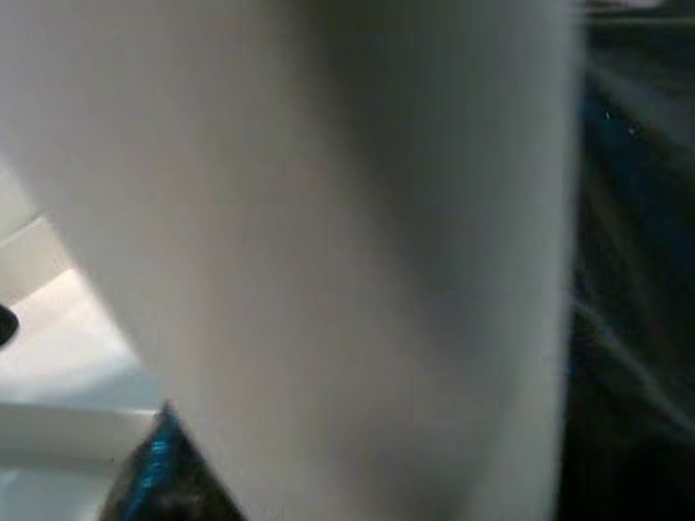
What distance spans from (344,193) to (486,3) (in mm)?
20

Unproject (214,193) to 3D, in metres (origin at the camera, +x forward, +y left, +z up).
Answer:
(0.047, 0.011, 0.006)

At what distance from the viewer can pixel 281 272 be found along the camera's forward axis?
50mm

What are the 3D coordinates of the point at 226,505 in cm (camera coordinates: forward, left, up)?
(6.4, 1.5, -3.0)

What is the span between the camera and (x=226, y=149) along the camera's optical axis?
0.045 m

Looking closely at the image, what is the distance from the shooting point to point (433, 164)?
50 millimetres

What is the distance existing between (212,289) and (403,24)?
0.095 feet

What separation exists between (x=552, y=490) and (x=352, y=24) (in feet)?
0.196

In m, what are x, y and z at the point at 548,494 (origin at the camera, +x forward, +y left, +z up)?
(0.068, -0.025, -0.029)

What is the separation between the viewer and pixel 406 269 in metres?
0.053

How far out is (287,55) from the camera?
0.141 ft

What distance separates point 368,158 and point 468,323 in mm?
23

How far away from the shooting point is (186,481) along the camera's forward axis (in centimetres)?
6.3

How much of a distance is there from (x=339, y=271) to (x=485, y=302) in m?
0.018

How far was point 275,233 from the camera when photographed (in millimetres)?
48

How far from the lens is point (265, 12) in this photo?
0.041 metres

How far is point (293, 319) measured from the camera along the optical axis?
0.052 meters
